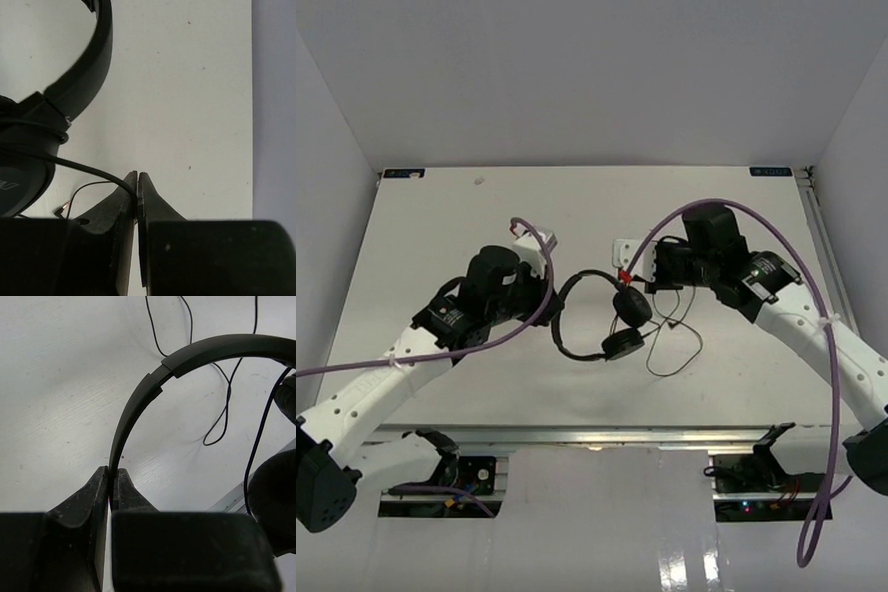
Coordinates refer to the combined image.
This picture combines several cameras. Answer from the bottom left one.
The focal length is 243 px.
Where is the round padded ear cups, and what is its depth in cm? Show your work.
Pixel: (287, 493)
Edge pixels: (285, 451), (285, 553)
Span in pixels = 553 - 451 = 102 px
Real span ~ 7.0 cm
Depth = focal length * real span / span in pixels = 243 * 7.0 / 102 = 16.7 cm
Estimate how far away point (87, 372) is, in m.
0.34
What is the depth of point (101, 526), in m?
0.10
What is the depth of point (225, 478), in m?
0.40
